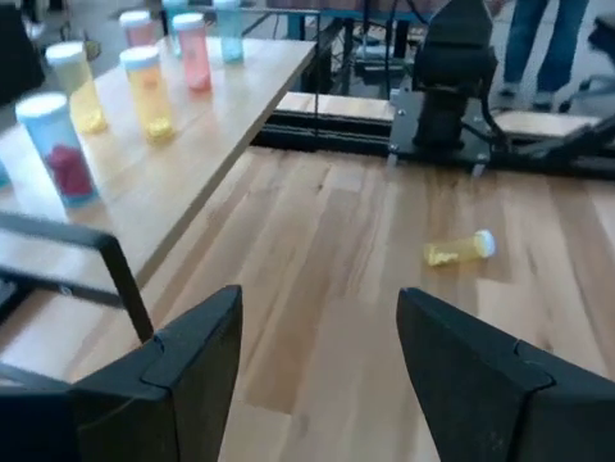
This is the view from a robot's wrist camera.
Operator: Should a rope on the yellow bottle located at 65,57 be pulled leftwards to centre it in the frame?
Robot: no
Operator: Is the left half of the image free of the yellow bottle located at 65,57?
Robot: no
